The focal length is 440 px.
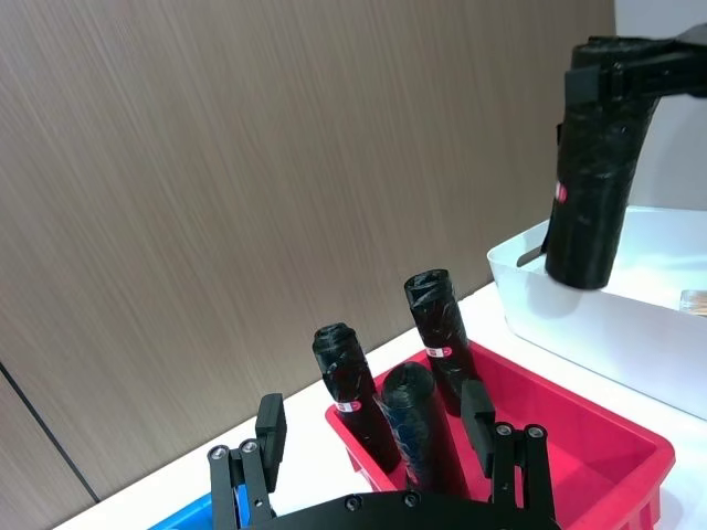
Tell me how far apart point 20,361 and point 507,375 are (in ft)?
1.656

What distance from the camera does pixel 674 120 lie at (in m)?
0.732

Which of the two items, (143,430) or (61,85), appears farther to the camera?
(143,430)

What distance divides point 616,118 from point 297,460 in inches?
17.71

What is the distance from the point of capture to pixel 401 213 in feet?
2.083

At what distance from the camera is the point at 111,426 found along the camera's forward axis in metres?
0.508

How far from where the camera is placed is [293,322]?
1.933 feet

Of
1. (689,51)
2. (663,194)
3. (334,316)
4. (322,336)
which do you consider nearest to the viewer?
(689,51)

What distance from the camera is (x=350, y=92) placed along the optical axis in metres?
0.564

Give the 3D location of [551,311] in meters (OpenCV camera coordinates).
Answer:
(0.220, 0.059, 0.485)

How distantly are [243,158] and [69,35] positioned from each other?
0.202 m

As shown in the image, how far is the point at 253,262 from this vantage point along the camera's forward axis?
1.801 feet

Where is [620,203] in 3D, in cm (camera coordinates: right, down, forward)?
(16.4, -3.4, 26.8)

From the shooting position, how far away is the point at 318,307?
1.976 ft

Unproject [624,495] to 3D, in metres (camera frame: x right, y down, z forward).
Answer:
(0.171, 0.150, 0.274)

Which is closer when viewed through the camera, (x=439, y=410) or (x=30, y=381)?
(x=439, y=410)

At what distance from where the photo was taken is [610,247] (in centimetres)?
28.2

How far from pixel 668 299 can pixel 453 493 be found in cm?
41.9

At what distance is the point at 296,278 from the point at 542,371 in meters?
0.323

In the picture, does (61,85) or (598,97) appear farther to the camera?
(61,85)

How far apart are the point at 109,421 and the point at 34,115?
34.3 centimetres

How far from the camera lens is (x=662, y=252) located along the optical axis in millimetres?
540

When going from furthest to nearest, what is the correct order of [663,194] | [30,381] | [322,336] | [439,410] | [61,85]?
[663,194], [30,381], [61,85], [322,336], [439,410]
